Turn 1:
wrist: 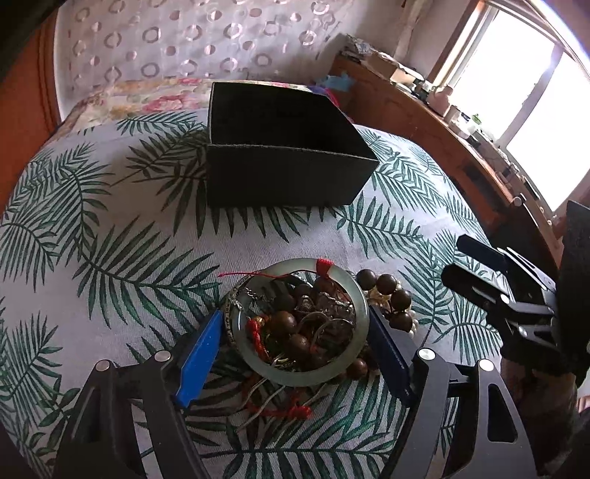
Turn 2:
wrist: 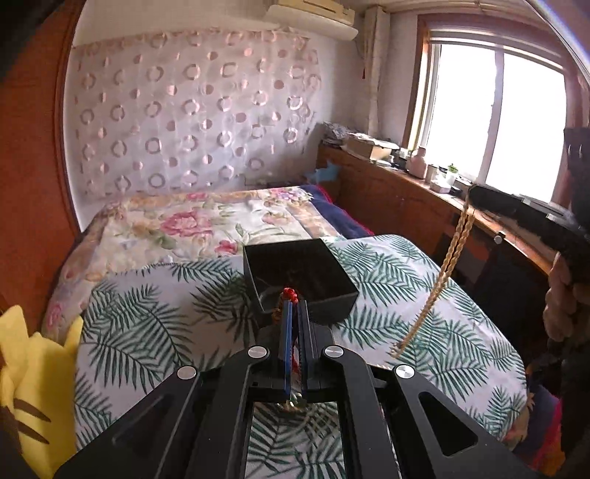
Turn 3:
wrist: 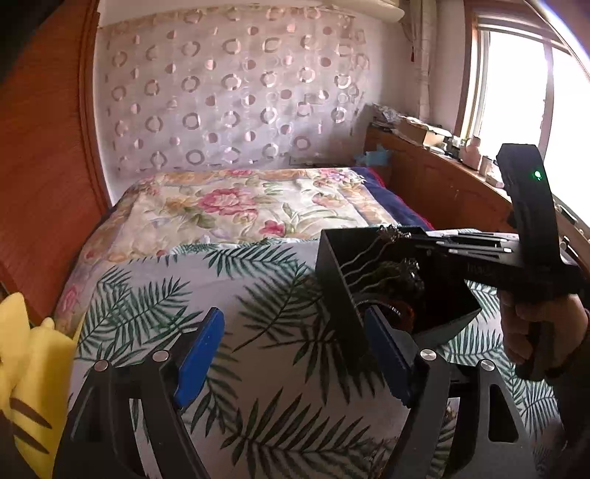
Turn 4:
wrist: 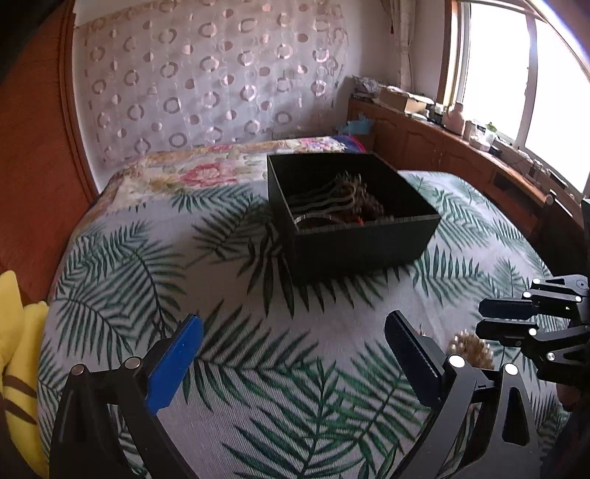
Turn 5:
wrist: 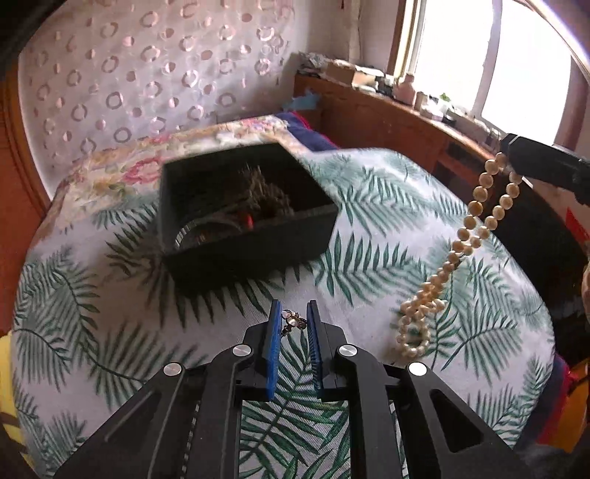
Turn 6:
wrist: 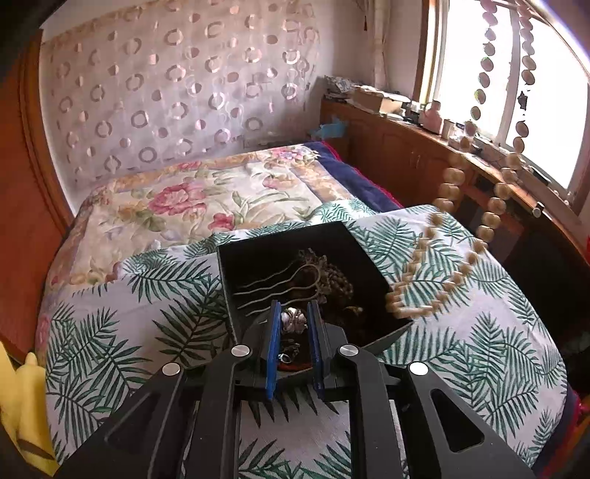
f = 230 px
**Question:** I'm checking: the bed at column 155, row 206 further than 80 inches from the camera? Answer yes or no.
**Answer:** no

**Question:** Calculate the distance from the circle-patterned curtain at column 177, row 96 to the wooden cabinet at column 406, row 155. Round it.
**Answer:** Somewhere around 68 inches.

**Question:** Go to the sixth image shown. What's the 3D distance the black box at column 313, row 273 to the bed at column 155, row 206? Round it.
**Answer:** Just about 34 inches.

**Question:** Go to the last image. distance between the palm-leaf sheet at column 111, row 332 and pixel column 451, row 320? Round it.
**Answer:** About 15 inches apart.

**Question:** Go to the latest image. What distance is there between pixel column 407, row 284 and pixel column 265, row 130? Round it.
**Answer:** It's about 77 inches.

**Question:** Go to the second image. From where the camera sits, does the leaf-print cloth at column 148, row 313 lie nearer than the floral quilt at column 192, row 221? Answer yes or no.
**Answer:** yes

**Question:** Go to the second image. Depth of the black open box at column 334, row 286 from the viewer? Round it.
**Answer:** 13 inches.

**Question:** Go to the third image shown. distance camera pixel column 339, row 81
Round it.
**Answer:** I'd estimate 61 inches.

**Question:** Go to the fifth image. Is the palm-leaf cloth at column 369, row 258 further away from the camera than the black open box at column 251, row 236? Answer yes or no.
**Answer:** yes

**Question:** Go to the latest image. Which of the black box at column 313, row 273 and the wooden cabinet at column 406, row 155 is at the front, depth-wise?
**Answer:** The black box is closer to the camera.

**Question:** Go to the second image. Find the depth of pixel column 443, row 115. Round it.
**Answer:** 56 inches or so.

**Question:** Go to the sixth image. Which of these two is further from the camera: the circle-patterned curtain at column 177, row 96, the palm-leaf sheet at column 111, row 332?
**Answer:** The circle-patterned curtain is the farther one.

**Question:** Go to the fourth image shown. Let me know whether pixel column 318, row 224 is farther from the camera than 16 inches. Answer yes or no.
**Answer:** no

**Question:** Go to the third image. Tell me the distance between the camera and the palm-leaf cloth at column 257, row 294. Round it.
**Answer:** The palm-leaf cloth at column 257, row 294 sits about 9 inches away.

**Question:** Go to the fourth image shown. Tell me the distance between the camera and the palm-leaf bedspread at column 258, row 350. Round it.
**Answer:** About 5 inches from the camera.

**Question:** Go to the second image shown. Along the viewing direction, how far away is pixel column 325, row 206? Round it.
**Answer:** I'd say 53 inches.

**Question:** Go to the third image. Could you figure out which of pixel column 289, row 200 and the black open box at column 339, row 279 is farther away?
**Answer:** The more distant is pixel column 289, row 200.

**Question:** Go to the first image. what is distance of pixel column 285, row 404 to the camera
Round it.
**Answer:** Somewhere near 4 inches.

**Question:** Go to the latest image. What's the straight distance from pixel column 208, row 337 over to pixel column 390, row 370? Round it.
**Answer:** About 7 inches.

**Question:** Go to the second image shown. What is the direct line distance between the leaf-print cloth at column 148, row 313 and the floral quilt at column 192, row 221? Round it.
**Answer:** Straight line: 34 inches.

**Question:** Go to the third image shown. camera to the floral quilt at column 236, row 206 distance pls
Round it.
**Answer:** Maybe 36 inches.

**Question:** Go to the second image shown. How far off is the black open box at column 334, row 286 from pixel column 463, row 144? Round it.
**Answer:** 75 inches

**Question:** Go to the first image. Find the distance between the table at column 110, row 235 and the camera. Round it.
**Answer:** Maybe 5 inches.

